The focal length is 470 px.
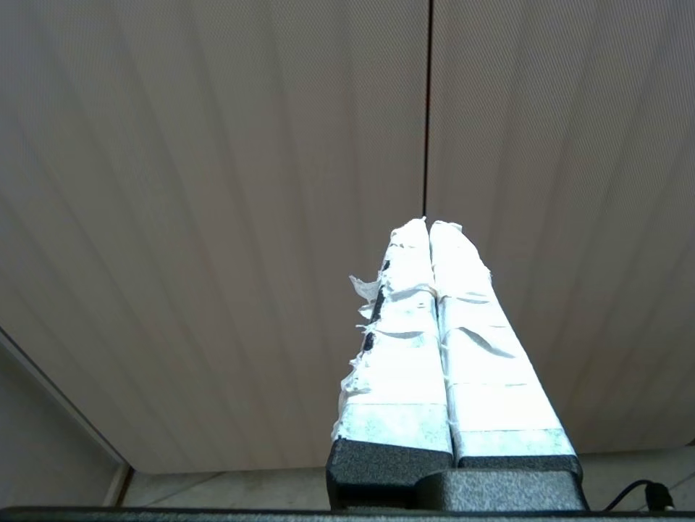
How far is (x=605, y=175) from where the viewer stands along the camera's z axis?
35.5cm

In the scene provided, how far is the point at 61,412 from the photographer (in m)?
0.656

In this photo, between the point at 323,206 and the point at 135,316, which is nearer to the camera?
the point at 323,206

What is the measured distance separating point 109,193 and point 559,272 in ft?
1.277

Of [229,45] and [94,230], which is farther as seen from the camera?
[94,230]

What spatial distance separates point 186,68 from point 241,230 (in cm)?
13.3

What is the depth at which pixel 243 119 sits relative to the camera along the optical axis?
33.8 centimetres

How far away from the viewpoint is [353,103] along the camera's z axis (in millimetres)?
325

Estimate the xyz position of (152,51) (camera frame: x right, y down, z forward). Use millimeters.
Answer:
(-121, -131, 310)

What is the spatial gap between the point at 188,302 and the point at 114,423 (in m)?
0.285

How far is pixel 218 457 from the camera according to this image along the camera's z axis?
704 mm

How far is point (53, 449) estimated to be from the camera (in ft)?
2.098

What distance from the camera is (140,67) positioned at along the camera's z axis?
31.7cm

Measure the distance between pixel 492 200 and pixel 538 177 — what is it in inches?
1.52

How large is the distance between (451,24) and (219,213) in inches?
8.81

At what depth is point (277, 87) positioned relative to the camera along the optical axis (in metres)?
0.320

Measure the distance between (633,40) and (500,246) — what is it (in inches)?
7.12

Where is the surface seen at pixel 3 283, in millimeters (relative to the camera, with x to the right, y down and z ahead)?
(-315, 21, 464)

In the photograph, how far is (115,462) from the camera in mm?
765

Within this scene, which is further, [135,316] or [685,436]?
[685,436]

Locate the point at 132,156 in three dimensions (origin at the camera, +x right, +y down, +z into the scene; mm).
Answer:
(-156, -76, 362)

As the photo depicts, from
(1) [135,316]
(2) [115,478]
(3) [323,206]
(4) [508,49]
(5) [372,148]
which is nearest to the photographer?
(4) [508,49]

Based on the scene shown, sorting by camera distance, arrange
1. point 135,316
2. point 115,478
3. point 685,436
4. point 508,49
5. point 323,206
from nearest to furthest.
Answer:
point 508,49 → point 323,206 → point 135,316 → point 685,436 → point 115,478
